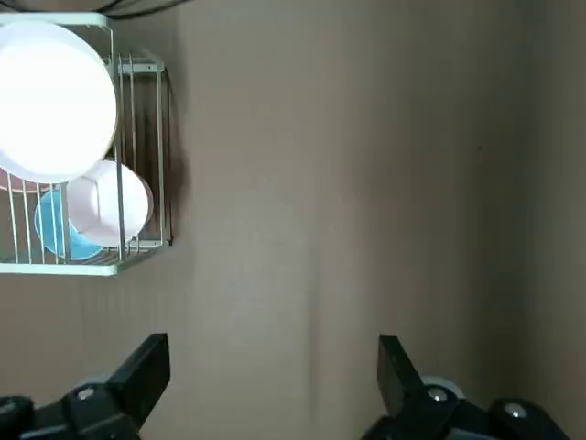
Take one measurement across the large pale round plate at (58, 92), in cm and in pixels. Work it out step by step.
Actual size ≈ 17.9 cm
Edge pixels: (58, 26), (58, 182)
Size in the image = 182 − 26 = 156 px
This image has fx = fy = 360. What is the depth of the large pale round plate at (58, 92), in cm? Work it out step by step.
Depth = focal length × actual size ÷ size in the image = 360 × 17.9 ÷ 156 = 41.3 cm
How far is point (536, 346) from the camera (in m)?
0.611
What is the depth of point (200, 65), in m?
0.587
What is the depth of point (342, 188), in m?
0.598
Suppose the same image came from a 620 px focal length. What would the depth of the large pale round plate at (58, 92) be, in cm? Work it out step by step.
Depth = focal length × actual size ÷ size in the image = 620 × 17.9 ÷ 156 = 71.1 cm
